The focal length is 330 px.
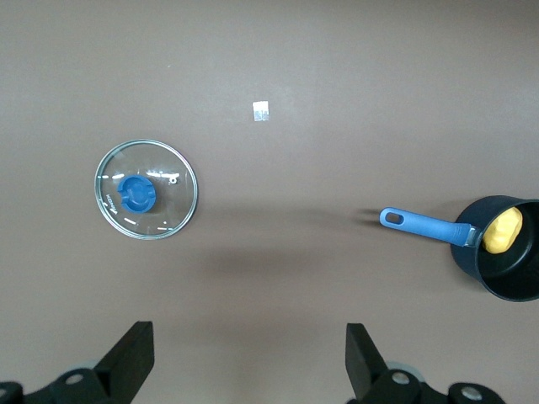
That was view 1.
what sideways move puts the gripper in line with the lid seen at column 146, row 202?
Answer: Looks like 189 mm to the left.
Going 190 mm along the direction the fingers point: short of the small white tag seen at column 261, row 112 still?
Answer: yes
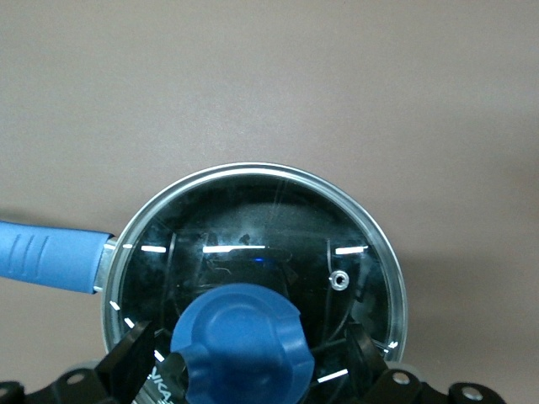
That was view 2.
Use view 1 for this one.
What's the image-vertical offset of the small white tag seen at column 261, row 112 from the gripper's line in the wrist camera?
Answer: Move 183 mm up.
